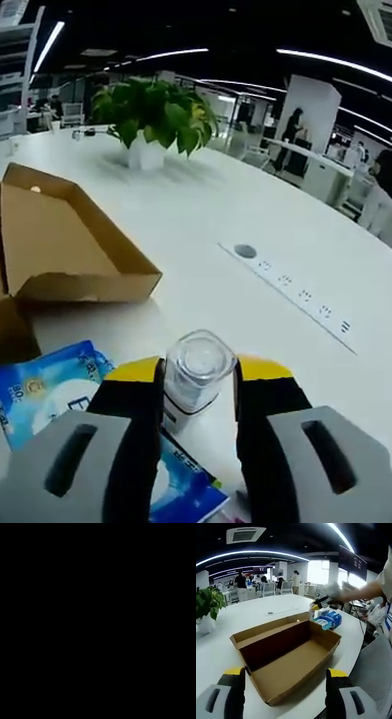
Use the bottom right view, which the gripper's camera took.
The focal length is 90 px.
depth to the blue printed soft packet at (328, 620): 49 cm
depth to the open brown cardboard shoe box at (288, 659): 27 cm
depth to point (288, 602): 89 cm
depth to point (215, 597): 35 cm
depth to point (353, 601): 101 cm
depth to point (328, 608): 84 cm
